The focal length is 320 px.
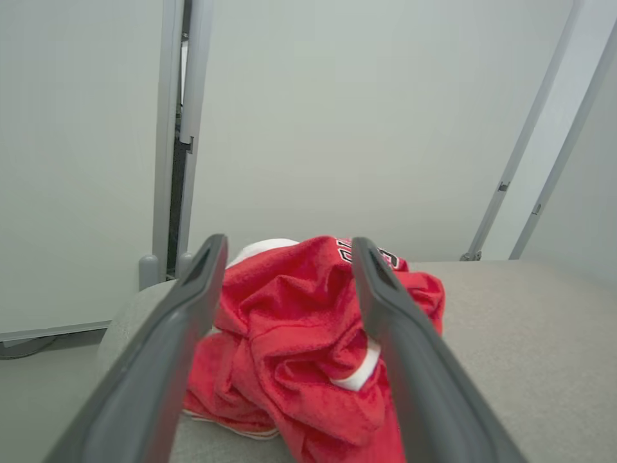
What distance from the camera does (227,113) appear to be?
59.6 cm

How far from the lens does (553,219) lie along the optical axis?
38.87 inches

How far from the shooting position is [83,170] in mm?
520

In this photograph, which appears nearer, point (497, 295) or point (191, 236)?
point (497, 295)

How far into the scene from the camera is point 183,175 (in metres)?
0.612

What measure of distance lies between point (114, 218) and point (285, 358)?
54.3 centimetres

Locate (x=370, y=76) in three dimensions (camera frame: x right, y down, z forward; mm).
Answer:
(138, -348, 707)

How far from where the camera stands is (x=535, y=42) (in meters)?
0.912

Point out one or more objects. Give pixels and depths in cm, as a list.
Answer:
- clothing (295, 347): 18.1 cm

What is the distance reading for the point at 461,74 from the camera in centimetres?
83.1

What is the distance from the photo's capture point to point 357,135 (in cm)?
76.4

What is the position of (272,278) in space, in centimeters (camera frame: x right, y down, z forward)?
(-2.5, 3.3, 21.9)

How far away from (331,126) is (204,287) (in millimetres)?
692

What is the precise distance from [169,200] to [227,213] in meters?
0.125

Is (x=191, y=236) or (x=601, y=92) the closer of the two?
(x=191, y=236)

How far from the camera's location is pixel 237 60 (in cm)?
56.3

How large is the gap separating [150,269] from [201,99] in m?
0.364
